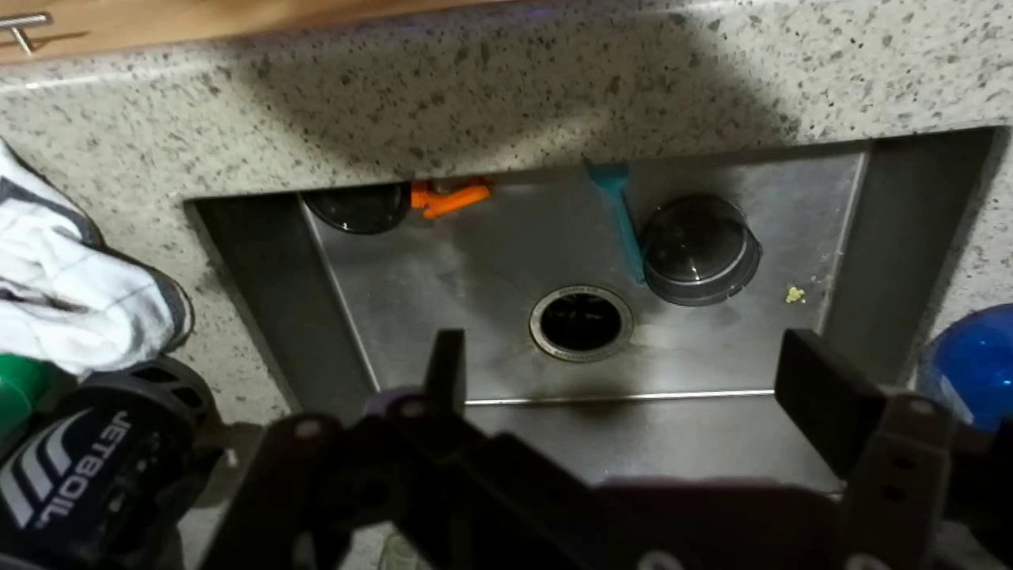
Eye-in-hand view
- How far should the jaws open to grab the round container near 696,249? I need it in cm. Use a full sentence.
- To grasp the round container near 696,249, the gripper must open about 10.5 cm.
- Measure the teal utensil near 622,222 to the mug near 87,467, straight line. I need it in cm. Use a full sentence.
- In the real scene, the teal utensil near 622,222 and the mug near 87,467 are separated by 46.6 cm, point to point.
- What's the camera depth reading for the sink near 443,285? I need it in cm. Use a full sentence.
- The sink near 443,285 has a depth from the camera of 62.7 cm.
